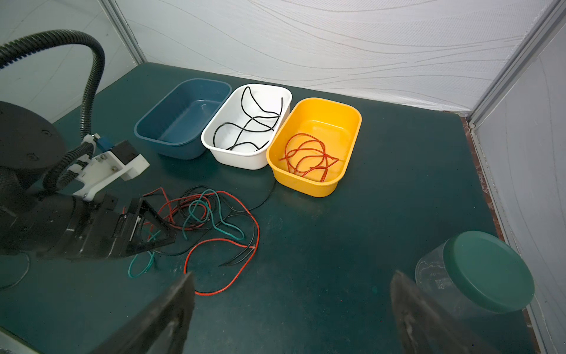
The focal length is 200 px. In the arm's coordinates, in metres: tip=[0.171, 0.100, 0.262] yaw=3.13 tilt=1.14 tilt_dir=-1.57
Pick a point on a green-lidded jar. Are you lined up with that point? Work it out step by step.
Green-lidded jar: pixel (484, 269)
Going straight down, the gripper lands at: (294, 323)
Gap right in the image: about 0.217 m
Gap up in the image: about 0.038 m
Image right, in the arm's axes = (cos(yaw), sin(yaw)) = (cos(3.13), sin(3.13)) = (-1.000, 0.012)
Image up, in the arm's axes = (-sin(yaw), cos(yaw)) = (-0.012, -1.000)
Move = gap right * image right + gap up * image up = 0.217 * (-1.000, 0.012) + 0.038 * (-0.012, -1.000) = (-0.217, -0.035) m
Target = tip + move = (0.171, 0.100) + (-0.217, -0.035) = (-0.046, 0.065) m
Distance to move = sqrt((-0.217)^2 + (-0.035)^2) = 0.220 m
Lined up (within 0.02 m)? 0.220 >= 0.02, so no
